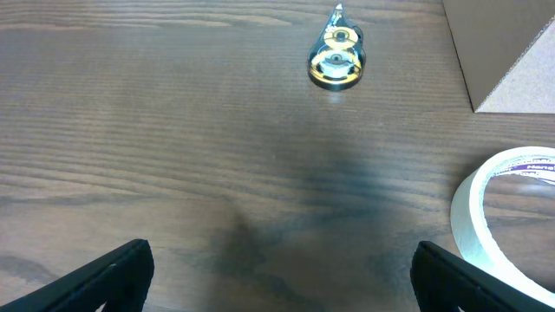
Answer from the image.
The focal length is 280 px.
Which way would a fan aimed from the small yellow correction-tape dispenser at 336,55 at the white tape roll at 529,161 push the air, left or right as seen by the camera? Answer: right
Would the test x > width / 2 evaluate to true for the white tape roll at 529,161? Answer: yes
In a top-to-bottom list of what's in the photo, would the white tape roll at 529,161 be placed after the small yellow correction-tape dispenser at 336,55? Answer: yes
